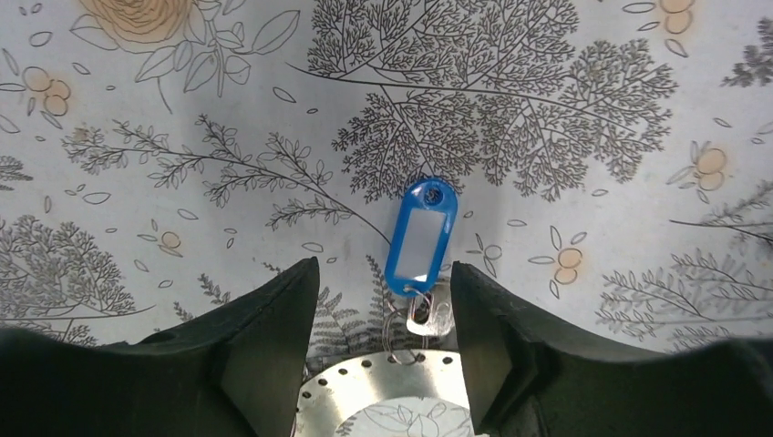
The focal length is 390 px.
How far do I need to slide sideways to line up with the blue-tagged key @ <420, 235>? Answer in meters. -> It comes to 0.015m to the right.
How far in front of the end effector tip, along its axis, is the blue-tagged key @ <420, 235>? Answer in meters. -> 0.014m along the approach axis.
